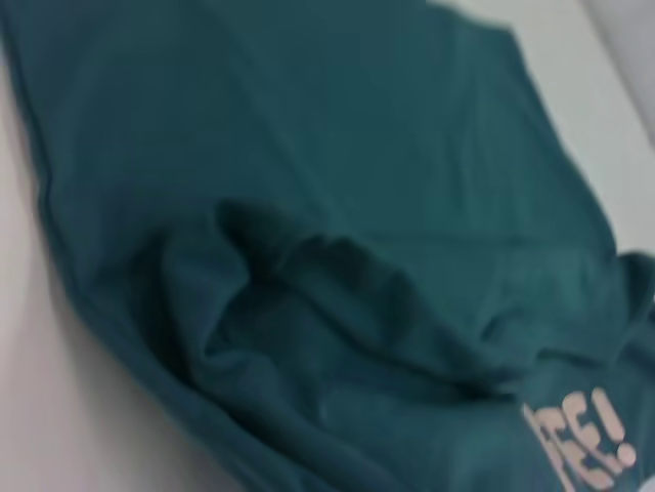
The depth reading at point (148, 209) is 26 cm.
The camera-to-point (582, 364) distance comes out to 46 cm.
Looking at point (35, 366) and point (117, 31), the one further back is point (117, 31).
